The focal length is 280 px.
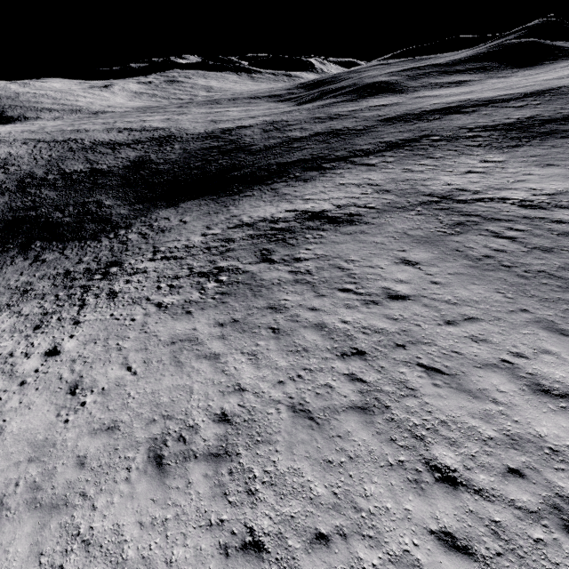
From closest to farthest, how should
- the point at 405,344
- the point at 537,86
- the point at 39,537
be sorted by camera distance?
the point at 39,537 < the point at 405,344 < the point at 537,86

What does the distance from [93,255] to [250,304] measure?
26130 mm

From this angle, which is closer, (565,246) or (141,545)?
(141,545)

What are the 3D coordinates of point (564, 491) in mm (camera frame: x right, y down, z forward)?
(5373, 3959, 5449)

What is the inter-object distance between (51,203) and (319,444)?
60936 millimetres

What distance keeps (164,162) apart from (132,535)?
61.8 meters

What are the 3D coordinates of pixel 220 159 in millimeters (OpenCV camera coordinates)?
(-11470, -22228, 50625)

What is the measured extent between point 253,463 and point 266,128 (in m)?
69.5

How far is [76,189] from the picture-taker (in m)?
51.8

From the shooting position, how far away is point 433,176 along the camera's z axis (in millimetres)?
24141

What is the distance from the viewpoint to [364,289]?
42.3 ft

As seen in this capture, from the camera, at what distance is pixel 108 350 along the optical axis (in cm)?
1341

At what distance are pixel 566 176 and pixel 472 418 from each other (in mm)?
21031

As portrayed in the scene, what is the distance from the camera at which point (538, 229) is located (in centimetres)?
1401

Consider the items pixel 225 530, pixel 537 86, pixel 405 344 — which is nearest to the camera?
pixel 225 530

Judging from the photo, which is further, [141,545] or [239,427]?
[239,427]

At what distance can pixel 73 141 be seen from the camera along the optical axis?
76.2 metres

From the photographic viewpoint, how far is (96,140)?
76.9 m

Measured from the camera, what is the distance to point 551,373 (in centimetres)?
757

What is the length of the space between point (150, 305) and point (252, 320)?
766 centimetres

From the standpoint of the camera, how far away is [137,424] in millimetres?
8969

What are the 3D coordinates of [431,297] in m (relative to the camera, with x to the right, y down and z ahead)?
(5.88, 0.52, 11.37)

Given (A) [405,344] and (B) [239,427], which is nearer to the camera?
(B) [239,427]
